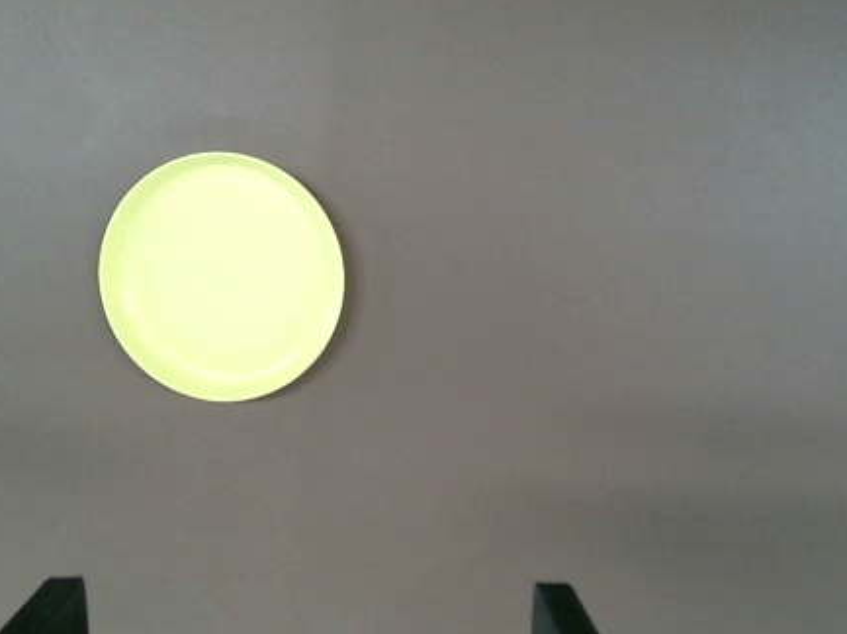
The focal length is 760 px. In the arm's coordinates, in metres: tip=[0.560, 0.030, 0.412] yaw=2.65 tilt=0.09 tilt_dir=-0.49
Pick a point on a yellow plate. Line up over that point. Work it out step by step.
Yellow plate: at (222, 278)
Where the gripper would land: (397, 341)
Error right in the image: about -0.132 m
Error up in the image: about 0.048 m
Image right, in the arm's axes = (cos(yaw), sin(yaw)) = (cos(2.65), sin(2.65)) = (-0.882, 0.472)
Image up, in the arm's axes = (-sin(yaw), cos(yaw)) = (-0.472, -0.882)
Move = error right * image right + error up * image up = -0.132 * (-0.882, 0.472) + 0.048 * (-0.472, -0.882) = (0.094, -0.105) m
Goal = tip + move = (0.560, 0.030) + (0.094, -0.105) = (0.654, -0.075) m
Distance to move = sqrt(0.094^2 + (-0.105)^2) = 0.141 m
Lined up before moving (within 0.02 m)? 0.141 >= 0.02, so no
